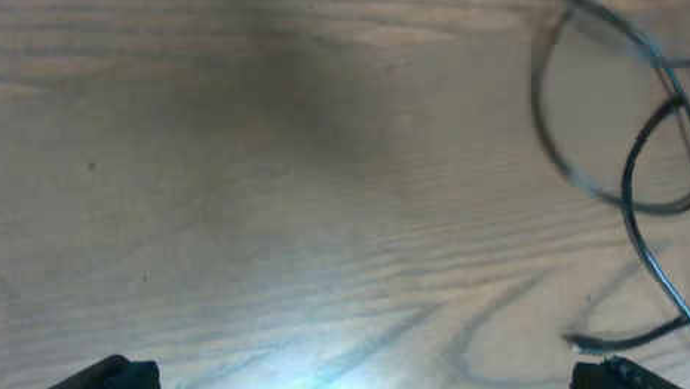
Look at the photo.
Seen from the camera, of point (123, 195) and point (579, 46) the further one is point (579, 46).
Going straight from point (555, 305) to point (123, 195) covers 11.5 inches.
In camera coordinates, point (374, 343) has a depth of 12.0 inches.
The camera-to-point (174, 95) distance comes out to 12.2 inches.
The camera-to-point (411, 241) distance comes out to 12.6 inches.
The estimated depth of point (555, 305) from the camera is 13.0 inches.
